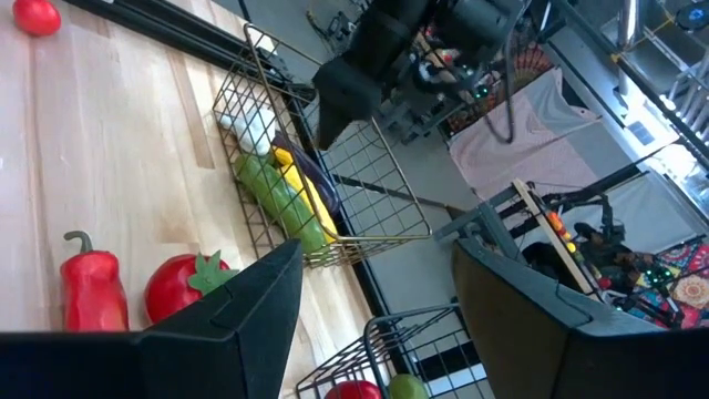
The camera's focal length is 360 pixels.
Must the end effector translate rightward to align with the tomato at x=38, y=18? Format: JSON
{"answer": false}
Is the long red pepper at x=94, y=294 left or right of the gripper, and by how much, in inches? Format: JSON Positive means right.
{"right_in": -7.0}
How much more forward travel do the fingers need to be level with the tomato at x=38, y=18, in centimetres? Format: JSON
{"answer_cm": 26.7}
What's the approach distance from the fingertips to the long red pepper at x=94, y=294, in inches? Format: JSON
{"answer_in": 3.9}
